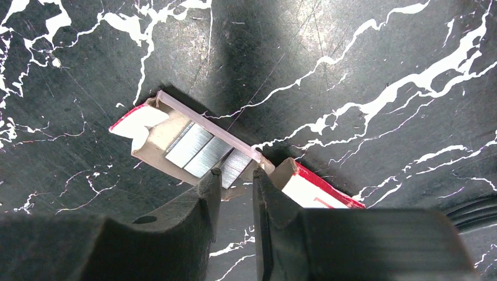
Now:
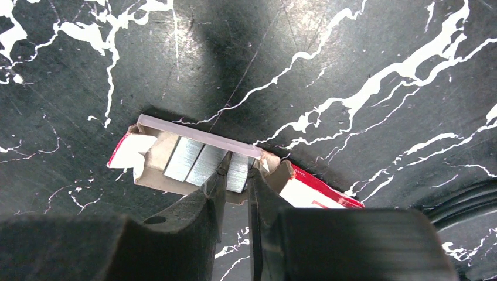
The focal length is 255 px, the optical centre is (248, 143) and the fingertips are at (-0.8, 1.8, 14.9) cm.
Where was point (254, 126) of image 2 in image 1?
[273, 125]
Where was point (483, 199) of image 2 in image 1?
[488, 212]
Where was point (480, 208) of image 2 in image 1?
[484, 220]
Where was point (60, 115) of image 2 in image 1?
[90, 100]
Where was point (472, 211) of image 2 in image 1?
[476, 222]
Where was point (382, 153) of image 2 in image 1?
[393, 160]
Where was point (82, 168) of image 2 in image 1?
[103, 153]
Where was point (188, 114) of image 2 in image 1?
[212, 108]
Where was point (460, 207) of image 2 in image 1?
[465, 218]
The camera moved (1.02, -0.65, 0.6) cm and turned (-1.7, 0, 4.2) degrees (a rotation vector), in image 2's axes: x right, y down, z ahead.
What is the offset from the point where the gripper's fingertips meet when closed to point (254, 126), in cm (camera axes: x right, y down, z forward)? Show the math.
Match in image 1: (273, 125)
Lens distortion: small
With the camera's turn undone = (273, 125) rotated by (1.7, 0, -4.2) degrees = (271, 116)
Parallax in x = 271 - 254 = 17 px
Pixels from centre = 271 - 248 = 23 px
Depth = (focal length × move right - pixels from centre × move ahead) / parallax = (255 × 1.02 - 23 × 0.6) / 17 = (260.1 - 13.8) / 17 = 246.3 / 17 = 14.5 cm
Right of the camera = (x - centre x) × depth / focal length = (254 - 248) × 14.5 / 255 = 0.3 cm
Down from the camera = (y - centre y) × depth / focal length = (126 - 143) × 14.5 / 255 = -1.0 cm
Offset = (right, down, depth) - fingertips = (0.3, -1.0, 14.5) - (-0.8, 1.8, 14.9) = (1.1, -2.8, -0.4) cm
Between the fingers? no
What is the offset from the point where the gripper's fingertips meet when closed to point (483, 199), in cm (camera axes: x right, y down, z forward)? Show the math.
Match in image 1: (488, 212)
Lens distortion: small
With the camera's turn undone = (488, 212) rotated by (1.7, 0, -4.2) degrees = (491, 186)
Parallax in y = 186 - 199 = -13 px
Pixels from centre = 186 - 143 = 43 px
Depth = (focal length × move down - pixels from centre × move ahead) / parallax = (255 × (-0.65) - 43 × 0.6) / (-13) = (-165.75 - 25.8) / (-13) = -191.55 / (-13) = 14.7 cm
Right of the camera ≈ 13.7 cm
Down from the camera ≈ 3.3 cm
Offset = (right, down, depth) - fingertips = (13.7, 3.3, 14.7) - (-0.8, 1.8, 14.9) = (14.5, 1.5, -0.2) cm
Between the fingers? no
